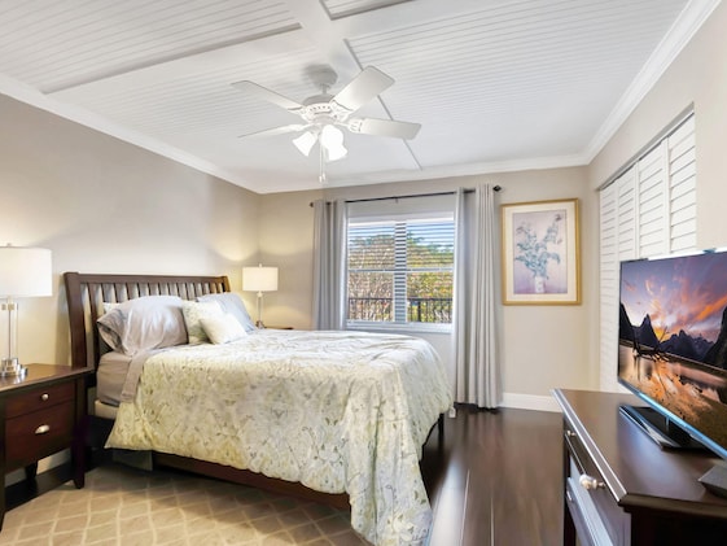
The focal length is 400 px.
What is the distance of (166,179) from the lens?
3736 millimetres

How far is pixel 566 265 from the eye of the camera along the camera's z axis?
13.5 feet

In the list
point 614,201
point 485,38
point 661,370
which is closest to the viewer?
point 661,370

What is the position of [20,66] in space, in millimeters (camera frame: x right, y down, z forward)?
(-2083, -1249, 2327)

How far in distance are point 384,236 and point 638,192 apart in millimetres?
2621

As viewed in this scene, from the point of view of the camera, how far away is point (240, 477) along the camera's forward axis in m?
2.27

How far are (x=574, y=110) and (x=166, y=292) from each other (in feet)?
12.3

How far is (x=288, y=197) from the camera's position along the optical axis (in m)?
5.18

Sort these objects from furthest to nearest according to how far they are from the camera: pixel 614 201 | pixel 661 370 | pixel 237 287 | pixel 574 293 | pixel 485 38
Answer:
pixel 237 287 → pixel 574 293 → pixel 614 201 → pixel 485 38 → pixel 661 370

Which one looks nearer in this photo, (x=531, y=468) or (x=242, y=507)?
(x=242, y=507)

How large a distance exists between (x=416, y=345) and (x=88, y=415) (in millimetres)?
2401

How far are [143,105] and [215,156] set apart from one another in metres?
1.18

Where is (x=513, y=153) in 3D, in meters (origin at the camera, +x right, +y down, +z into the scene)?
(1.49, -1.18, 3.98)

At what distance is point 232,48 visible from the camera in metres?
2.13

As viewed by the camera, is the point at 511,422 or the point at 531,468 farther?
the point at 511,422

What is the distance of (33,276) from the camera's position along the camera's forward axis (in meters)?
2.22

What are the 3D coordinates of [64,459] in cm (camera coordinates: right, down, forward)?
(-215, 134, 277)

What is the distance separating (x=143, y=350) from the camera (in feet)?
9.05

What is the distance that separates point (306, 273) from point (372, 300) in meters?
0.92

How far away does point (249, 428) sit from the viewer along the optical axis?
2219mm

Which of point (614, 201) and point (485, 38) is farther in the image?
point (614, 201)

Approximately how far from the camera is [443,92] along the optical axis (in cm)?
271

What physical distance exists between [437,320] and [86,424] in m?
3.42
